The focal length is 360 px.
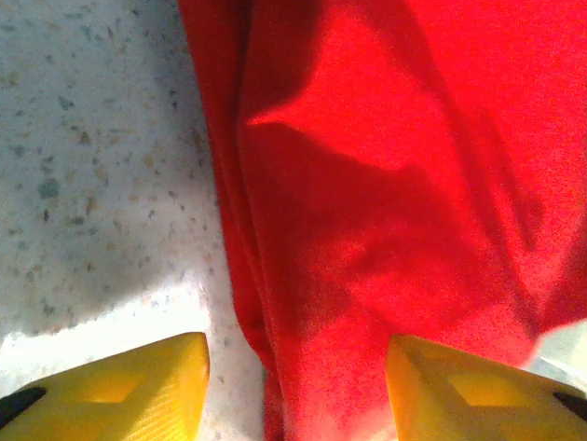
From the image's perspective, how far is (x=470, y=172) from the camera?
131mm

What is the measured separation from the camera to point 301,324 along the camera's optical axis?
0.326 ft

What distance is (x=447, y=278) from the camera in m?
0.13

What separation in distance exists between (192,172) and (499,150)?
0.371 feet

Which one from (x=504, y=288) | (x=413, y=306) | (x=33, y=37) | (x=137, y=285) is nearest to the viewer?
(x=33, y=37)

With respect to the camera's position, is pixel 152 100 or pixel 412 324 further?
pixel 412 324

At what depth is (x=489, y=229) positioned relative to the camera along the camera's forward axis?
0.14m

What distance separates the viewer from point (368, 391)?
12.1cm

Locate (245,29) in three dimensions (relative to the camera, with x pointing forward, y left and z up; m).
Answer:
(0.084, 0.011, 0.045)

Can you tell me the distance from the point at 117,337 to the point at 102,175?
48mm

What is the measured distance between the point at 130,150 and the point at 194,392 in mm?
61

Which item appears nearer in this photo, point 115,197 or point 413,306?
point 115,197

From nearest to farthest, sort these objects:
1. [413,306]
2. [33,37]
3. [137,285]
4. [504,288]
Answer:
[33,37] → [137,285] → [413,306] → [504,288]

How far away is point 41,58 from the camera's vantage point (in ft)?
0.25

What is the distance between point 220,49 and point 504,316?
154 mm

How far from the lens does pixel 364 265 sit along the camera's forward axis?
4.26 inches

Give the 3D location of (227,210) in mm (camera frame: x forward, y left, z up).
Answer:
(106, 19, 3)

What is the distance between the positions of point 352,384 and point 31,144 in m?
0.11

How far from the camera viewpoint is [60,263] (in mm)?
91

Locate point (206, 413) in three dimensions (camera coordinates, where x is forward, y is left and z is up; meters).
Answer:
(0.131, 0.032, -0.070)

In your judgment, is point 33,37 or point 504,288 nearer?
point 33,37

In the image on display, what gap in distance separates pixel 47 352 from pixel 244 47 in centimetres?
9.4

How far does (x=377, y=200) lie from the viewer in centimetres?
11.0
